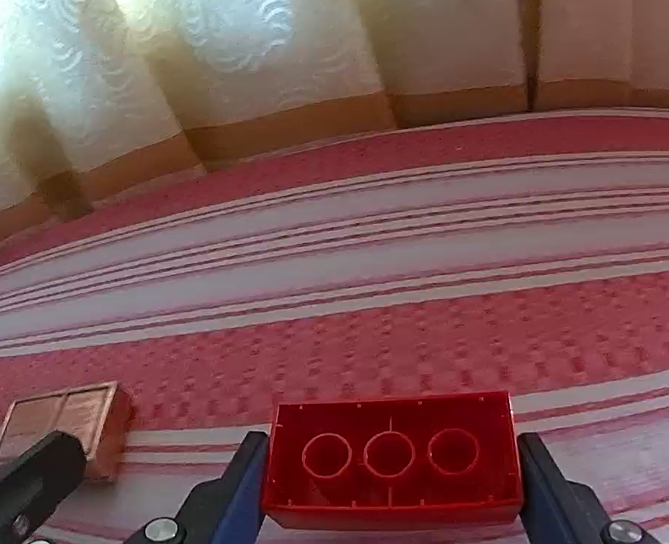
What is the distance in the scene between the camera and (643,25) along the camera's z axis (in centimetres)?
24.3

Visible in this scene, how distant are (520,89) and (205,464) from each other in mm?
311

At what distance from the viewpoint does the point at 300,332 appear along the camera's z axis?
19.0cm

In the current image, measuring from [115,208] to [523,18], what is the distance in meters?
0.35

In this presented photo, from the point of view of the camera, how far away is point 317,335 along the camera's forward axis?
0.609 ft

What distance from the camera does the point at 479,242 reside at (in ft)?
0.68

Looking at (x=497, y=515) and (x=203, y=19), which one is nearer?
(x=497, y=515)

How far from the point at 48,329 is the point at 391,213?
22.2 centimetres

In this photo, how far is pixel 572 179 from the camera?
0.23 meters

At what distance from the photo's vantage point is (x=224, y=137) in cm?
33.2

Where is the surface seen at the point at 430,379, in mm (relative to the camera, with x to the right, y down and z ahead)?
(34, 38, 155)

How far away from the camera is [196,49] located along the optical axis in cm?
28.4

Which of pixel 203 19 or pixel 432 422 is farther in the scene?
pixel 203 19

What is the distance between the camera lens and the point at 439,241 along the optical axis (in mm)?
215

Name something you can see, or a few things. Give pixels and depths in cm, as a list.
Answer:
- red brick (393, 457): 10.3 cm

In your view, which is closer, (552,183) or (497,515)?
(497,515)

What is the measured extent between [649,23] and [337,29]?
231 millimetres

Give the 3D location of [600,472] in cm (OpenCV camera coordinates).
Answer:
(8.1, 6.1, 11.2)
